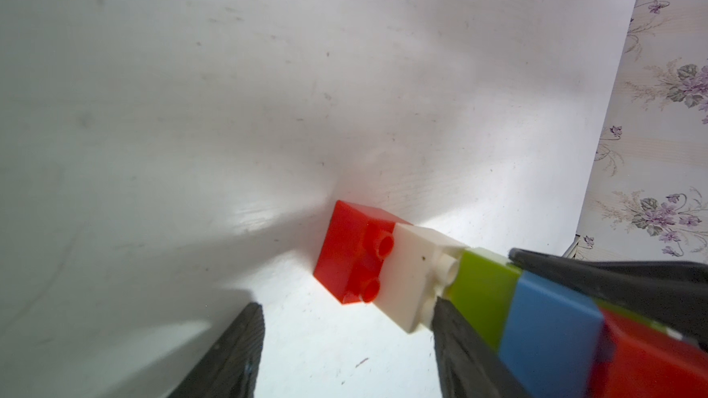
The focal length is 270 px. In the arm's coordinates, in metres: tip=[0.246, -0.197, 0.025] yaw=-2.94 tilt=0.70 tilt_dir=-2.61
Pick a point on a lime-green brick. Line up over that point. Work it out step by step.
Lime-green brick: at (480, 293)
Spot straight below the gripper: (338, 302)
Error right in the picture ~ 0.036 m
Error up in the picture ~ 0.007 m
Picture right, in the arm's axes = (cos(yaw), sin(yaw)) = (cos(-2.94), sin(-2.94)) = (-0.980, -0.200)
Picture up, in the arm's axes = (-sin(yaw), cos(yaw)) = (0.200, -0.980)
Move = error right * picture right + error up * picture up = 0.036 * (-0.980, -0.200) + 0.007 * (0.200, -0.980) = (-0.034, -0.014) m
New position = tip + move = (0.246, -0.197) + (-0.034, -0.014) = (0.212, -0.211) m
Distance to move = sqrt((-0.034)**2 + (-0.014)**2) = 0.037 m
Lined up before the move (within 0.02 m)? 0.037 >= 0.02, so no
